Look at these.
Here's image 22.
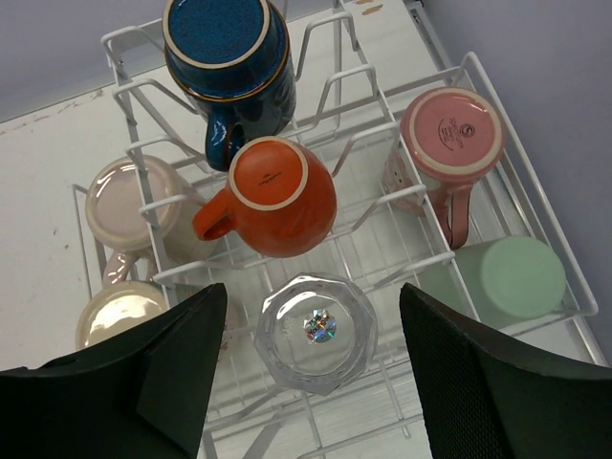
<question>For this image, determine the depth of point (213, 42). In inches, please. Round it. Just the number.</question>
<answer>7</answer>
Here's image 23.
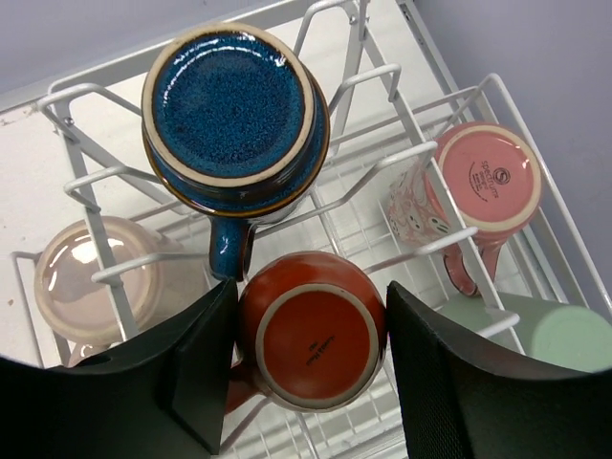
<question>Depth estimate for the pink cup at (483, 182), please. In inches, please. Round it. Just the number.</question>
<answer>10</answer>
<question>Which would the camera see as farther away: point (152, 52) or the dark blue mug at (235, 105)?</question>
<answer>point (152, 52)</answer>
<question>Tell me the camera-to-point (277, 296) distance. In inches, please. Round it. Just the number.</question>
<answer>5</answer>
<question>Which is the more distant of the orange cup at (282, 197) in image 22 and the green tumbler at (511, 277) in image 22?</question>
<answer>green tumbler</answer>
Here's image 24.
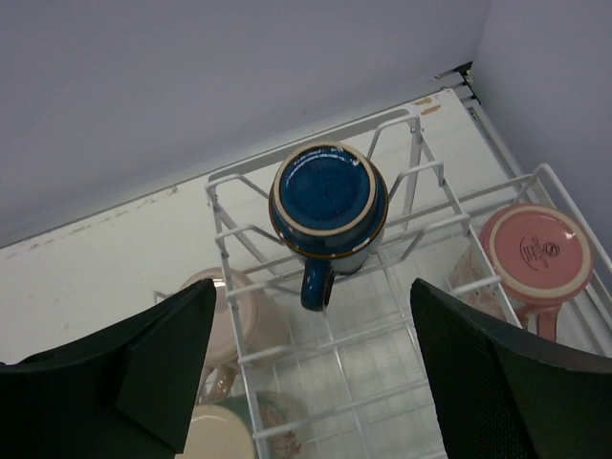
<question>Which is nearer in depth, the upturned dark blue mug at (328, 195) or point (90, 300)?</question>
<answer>upturned dark blue mug at (328, 195)</answer>
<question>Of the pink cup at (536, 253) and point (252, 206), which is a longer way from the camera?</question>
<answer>point (252, 206)</answer>
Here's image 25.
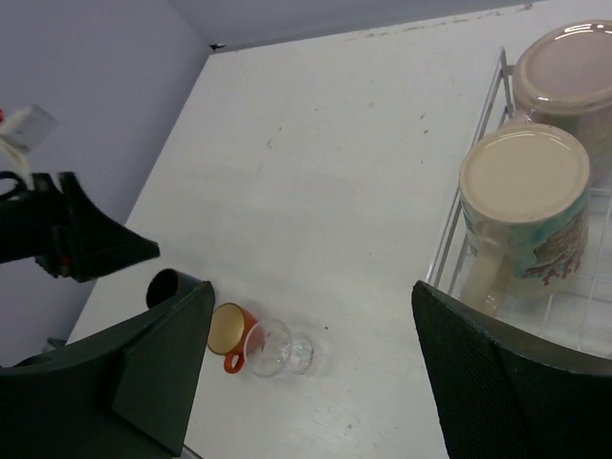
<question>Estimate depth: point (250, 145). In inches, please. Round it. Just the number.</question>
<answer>26</answer>
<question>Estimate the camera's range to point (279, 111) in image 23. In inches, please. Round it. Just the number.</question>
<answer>4</answer>
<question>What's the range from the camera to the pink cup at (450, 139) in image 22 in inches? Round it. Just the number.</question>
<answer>12</answer>
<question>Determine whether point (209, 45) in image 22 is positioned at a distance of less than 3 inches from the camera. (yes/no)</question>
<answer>no</answer>
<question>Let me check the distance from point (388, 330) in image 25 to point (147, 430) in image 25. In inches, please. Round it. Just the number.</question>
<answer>14</answer>
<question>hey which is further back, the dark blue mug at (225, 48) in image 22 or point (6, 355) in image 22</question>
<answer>point (6, 355) in image 22</answer>
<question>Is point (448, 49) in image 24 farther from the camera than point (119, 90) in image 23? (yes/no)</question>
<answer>yes</answer>
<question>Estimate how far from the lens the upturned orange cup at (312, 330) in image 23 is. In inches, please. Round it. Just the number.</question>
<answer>5</answer>
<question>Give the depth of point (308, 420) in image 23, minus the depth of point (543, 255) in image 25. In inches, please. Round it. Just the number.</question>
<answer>5</answer>
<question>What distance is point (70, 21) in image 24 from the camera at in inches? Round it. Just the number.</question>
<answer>14</answer>
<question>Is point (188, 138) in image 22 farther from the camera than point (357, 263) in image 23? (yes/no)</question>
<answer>yes</answer>
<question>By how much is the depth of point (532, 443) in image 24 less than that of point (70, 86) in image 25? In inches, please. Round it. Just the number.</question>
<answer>24</answer>
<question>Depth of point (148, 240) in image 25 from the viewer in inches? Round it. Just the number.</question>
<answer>15</answer>
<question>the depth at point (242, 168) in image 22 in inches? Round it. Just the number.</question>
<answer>7</answer>
